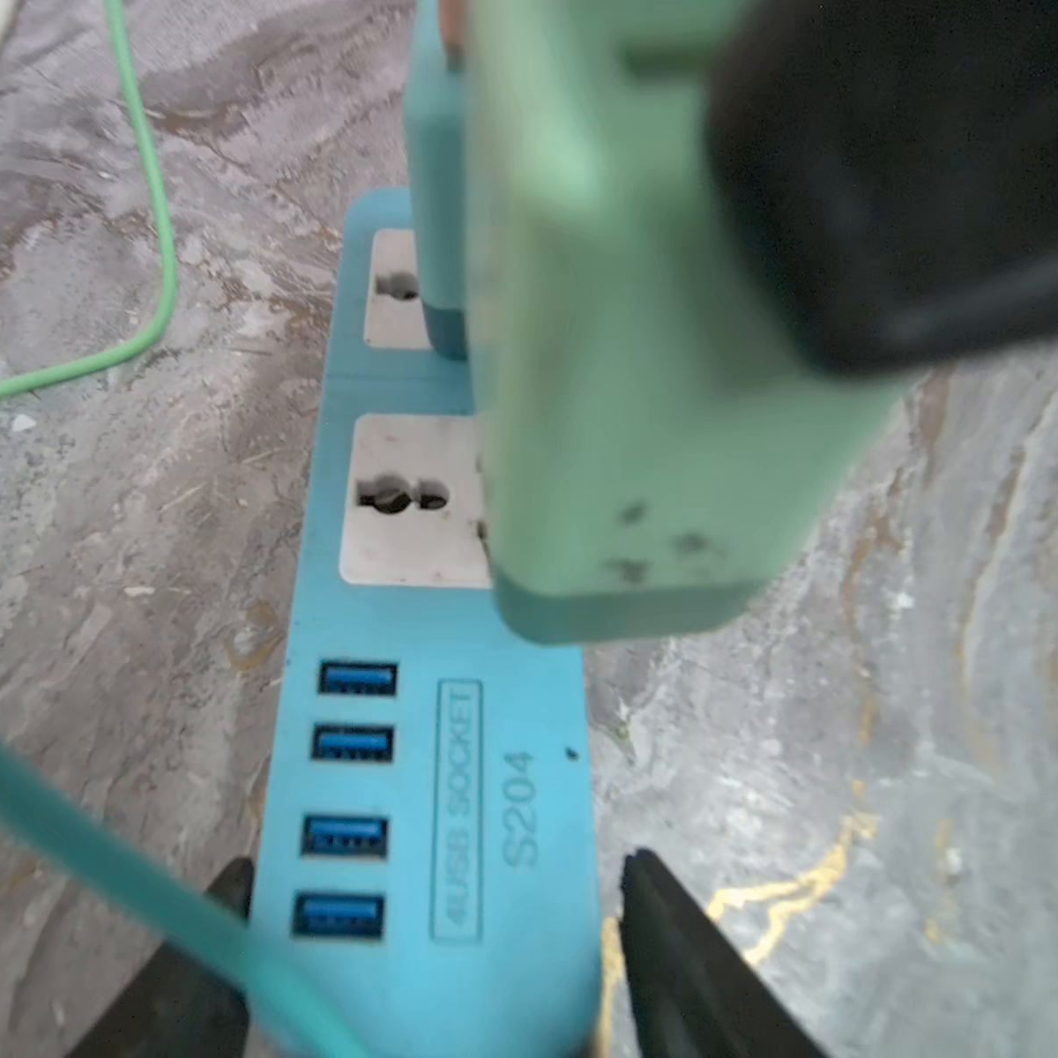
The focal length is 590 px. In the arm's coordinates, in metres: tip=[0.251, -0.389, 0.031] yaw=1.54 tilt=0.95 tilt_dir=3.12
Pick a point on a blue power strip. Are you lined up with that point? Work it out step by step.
Blue power strip: pixel (427, 787)
Where the gripper would land if it went straight down: (442, 876)
Gap right in the picture ≈ -0.002 m
Gap up in the picture ≈ 0.011 m
Picture right, in the arm's axes = (cos(yaw), sin(yaw)) = (cos(1.54), sin(1.54)) = (0.031, 1.000)
Picture up, in the arm's axes = (-sin(yaw), cos(yaw)) = (-1.000, 0.031)
Move = gap right · picture right + gap up · picture up = -0.002 · (0.031, 1.000) + 0.011 · (-1.000, 0.031) = (-0.011, -0.002) m
Target = tip + move = (0.251, -0.389) + (-0.011, -0.002) = (0.240, -0.391) m
Distance to move = √((-0.011)² + (-0.002)²) = 0.011 m
Lined up (within 0.02 m)? 0.011 < 0.02, so yes
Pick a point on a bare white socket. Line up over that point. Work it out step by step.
Bare white socket: pixel (402, 501)
Where the gripper would land if it went straight down: (442, 876)
Gap right in the picture ≈ -0.007 m
Gap up in the picture ≈ 0.056 m
Picture right, in the arm's axes = (cos(yaw), sin(yaw)) = (cos(1.54), sin(1.54)) = (0.031, 1.000)
Picture up, in the arm's axes = (-sin(yaw), cos(yaw)) = (-1.000, 0.031)
Move = gap right · picture right + gap up · picture up = -0.007 · (0.031, 1.000) + 0.056 · (-1.000, 0.031) = (-0.056, -0.005) m
Target = tip + move = (0.251, -0.389) + (-0.056, -0.005) = (0.195, -0.394) m
Distance to move = √((-0.056)² + (-0.005)²) = 0.056 m
Lined up already (within 0.02 m)? 0.056 ≥ 0.02, so no
